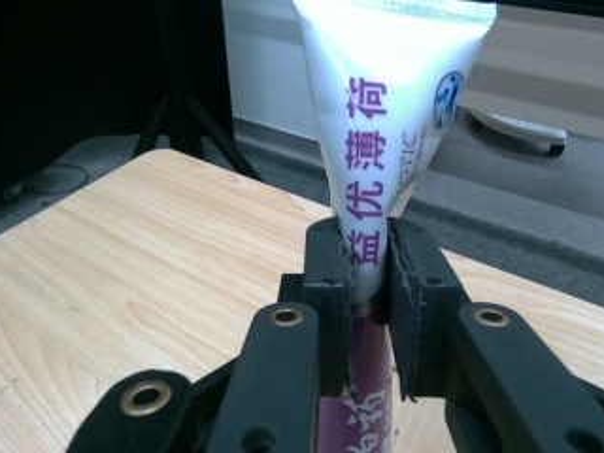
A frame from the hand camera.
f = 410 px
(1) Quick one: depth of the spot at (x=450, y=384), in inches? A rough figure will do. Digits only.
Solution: 3
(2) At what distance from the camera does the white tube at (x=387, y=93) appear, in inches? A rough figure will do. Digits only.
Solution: 3
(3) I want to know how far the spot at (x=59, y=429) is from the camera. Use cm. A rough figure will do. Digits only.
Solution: 25
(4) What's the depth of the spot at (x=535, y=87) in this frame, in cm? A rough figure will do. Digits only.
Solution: 108
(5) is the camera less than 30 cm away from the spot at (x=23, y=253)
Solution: No
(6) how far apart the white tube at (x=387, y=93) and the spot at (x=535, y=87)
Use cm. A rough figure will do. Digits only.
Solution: 123
